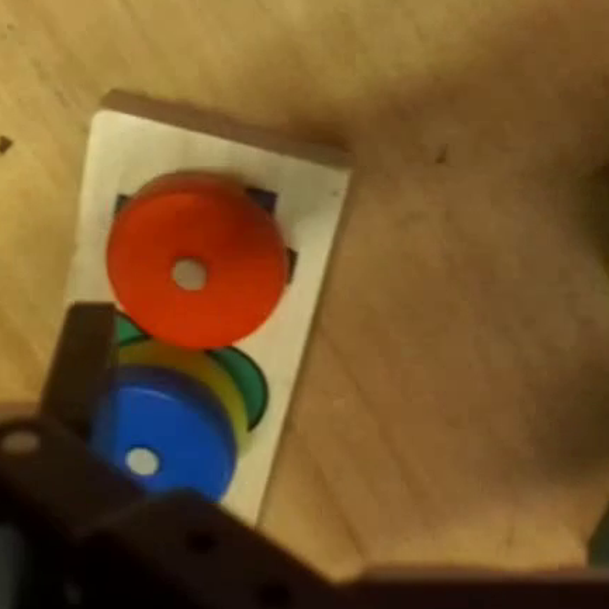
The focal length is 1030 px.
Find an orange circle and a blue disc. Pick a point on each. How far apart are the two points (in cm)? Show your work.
Orange circle: pixel (189, 222), depth ≈ 20.5 cm
Blue disc: pixel (163, 436), depth ≈ 21.4 cm
Offset across the image ≈ 4.5 cm
Depth offset = 21.4 − 20.5 = 0.9 cm
Straight-line distance = √(offset across the image² + depth offset²) = √(4.5² + 0.9²) = 4.6 cm
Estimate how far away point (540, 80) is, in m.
0.201
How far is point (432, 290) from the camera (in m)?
0.224
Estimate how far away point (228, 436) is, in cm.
21.5
